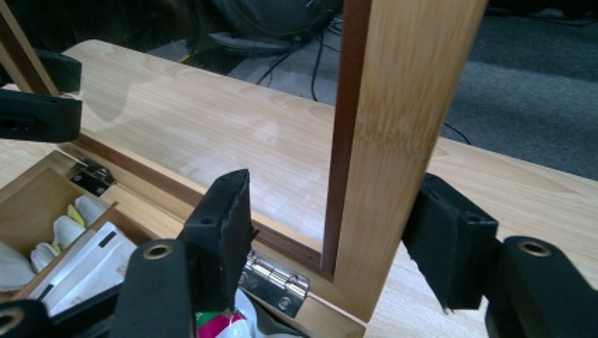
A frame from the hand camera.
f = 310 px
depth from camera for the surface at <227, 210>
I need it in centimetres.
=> around 7.7 cm
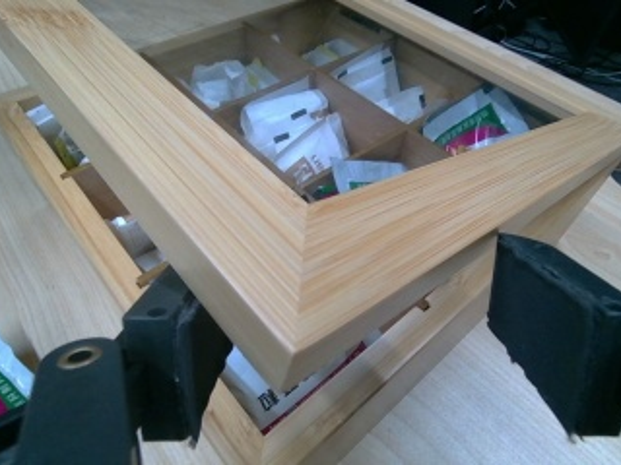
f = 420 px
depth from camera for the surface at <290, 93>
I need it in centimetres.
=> around 23.4 cm
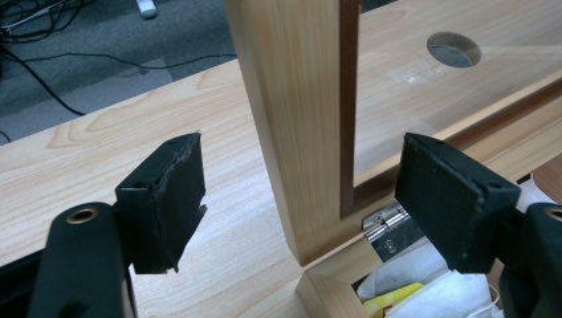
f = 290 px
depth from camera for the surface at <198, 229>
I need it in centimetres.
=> around 18.6 cm
